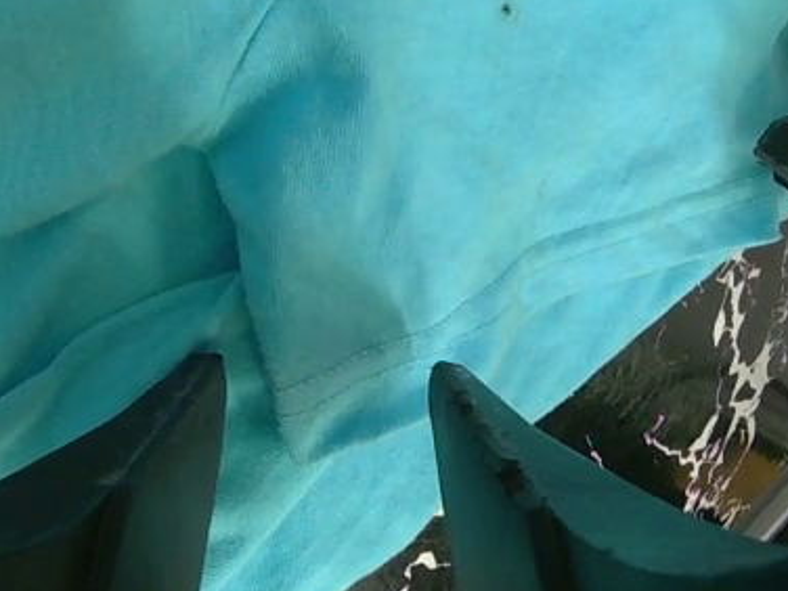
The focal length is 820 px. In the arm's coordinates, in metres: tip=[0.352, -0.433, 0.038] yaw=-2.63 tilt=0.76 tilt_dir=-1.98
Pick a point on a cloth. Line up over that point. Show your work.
Cloth: pixel (344, 74)
Where the gripper would land: (325, 375)
Offset right in the picture ≈ 0.002 m
Offset up in the picture ≈ 0.054 m
Picture right, in the arm's axes = (cos(yaw), sin(yaw)) = (cos(-2.63), sin(-2.63)) = (-0.872, -0.490)
Picture up, in the arm's axes = (-sin(yaw), cos(yaw)) = (0.490, -0.872)
Move = offset right · picture right + offset up · picture up = 0.002 · (-0.872, -0.490) + 0.054 · (0.490, -0.872) = (0.025, -0.048) m
Goal = tip + move = (0.352, -0.433) + (0.025, -0.048) = (0.377, -0.481) m
Length of the move = √(0.025² + (-0.048)²) = 0.054 m
Lined up already (within 0.02 m)? 0.054 ≥ 0.02, so no
